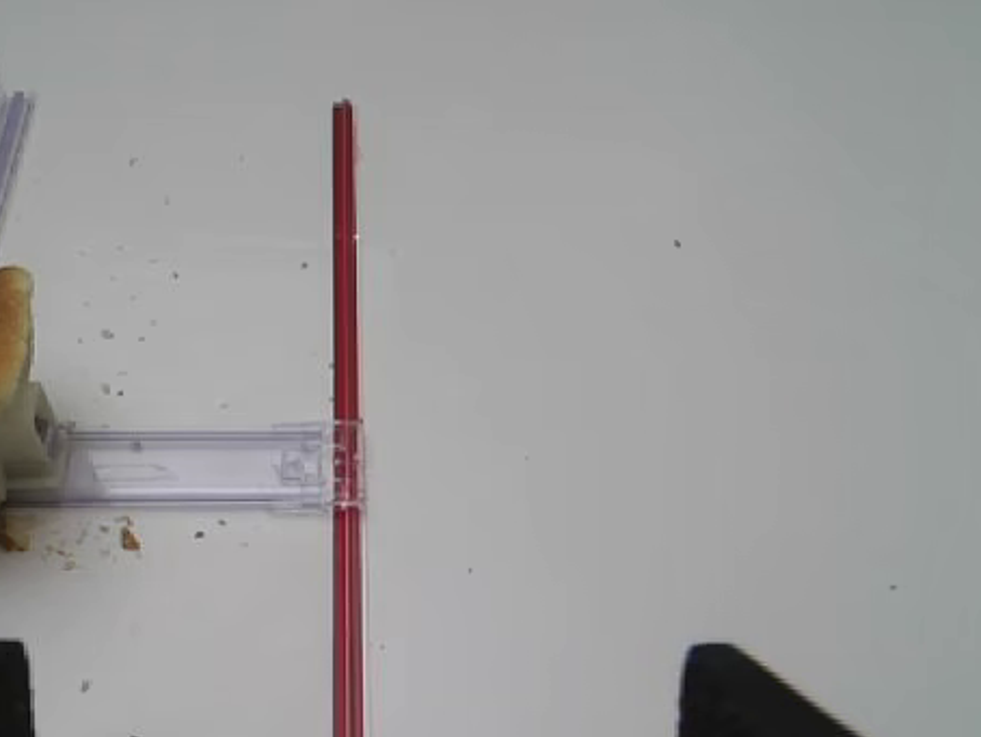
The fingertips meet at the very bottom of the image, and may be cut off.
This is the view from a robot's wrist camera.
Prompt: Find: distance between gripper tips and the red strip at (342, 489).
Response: 284 millimeters

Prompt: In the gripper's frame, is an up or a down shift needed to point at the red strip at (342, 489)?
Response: down

